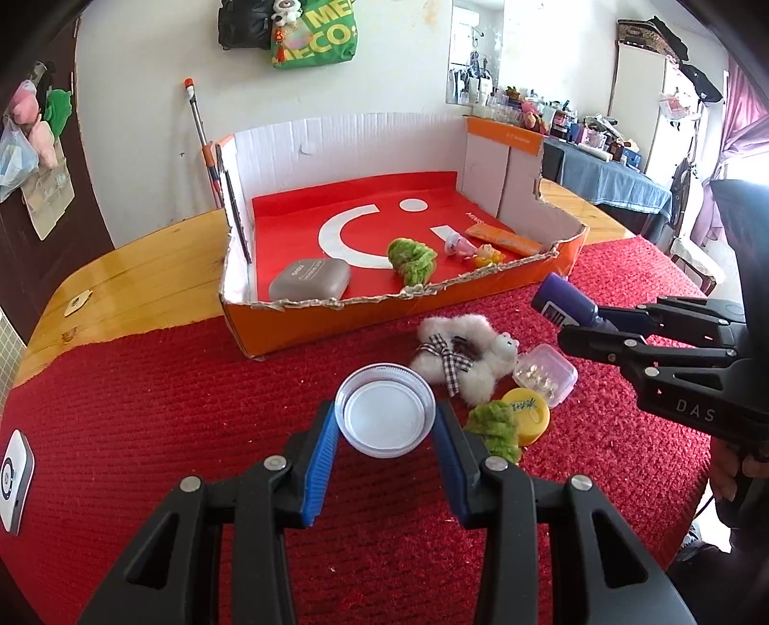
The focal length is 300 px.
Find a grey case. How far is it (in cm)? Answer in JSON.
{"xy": [310, 283], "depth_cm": 18.2}
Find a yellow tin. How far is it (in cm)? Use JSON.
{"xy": [526, 418], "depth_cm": 13.6}
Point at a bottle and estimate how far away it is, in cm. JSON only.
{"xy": [562, 300], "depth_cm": 15.7}
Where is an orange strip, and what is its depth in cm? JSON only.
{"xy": [501, 238], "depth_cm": 25.2}
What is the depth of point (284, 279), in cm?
18.6
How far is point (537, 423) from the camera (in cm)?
13.4
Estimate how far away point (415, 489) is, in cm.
12.7
